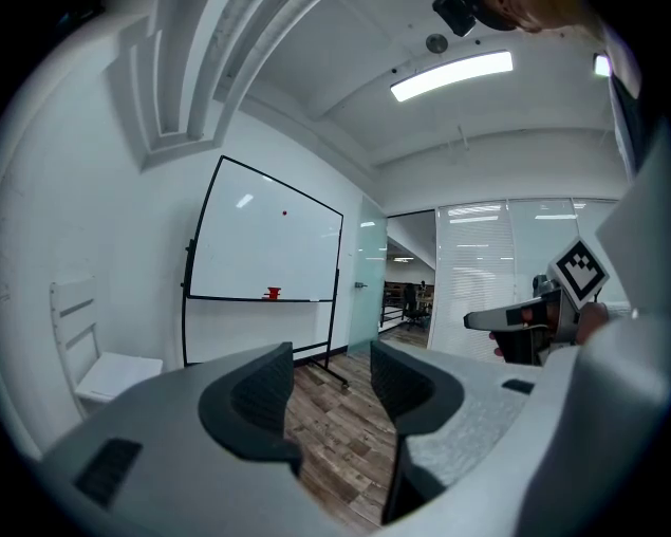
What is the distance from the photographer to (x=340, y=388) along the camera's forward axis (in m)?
1.35

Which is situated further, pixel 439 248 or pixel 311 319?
pixel 439 248

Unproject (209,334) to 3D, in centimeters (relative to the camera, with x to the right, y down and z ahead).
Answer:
(-98.0, 52.0, 100.6)

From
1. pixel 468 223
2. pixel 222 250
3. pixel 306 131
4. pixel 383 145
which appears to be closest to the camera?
pixel 222 250

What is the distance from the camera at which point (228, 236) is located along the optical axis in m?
0.86

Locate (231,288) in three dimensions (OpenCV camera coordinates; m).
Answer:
(-0.644, 0.123, 0.889)

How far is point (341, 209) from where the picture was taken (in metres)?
2.07

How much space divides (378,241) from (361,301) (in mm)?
1080

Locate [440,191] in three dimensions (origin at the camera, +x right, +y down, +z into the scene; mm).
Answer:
(1771, -1295, 2271)

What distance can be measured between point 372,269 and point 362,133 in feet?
7.64

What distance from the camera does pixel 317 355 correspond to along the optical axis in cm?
184.5

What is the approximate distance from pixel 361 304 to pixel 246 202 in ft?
6.49

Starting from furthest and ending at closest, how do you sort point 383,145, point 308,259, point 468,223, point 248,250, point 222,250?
point 383,145 > point 468,223 > point 308,259 > point 248,250 > point 222,250

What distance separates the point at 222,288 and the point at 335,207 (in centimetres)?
160.2

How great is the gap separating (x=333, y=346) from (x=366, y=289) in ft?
3.15

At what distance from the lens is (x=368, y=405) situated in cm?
111.9

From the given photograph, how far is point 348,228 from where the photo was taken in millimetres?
2170

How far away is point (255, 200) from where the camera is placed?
966 millimetres

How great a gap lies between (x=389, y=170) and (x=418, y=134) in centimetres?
96.7

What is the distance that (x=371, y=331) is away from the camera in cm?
256.6

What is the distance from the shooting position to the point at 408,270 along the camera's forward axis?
424.4 cm

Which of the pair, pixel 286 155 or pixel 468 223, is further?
pixel 468 223
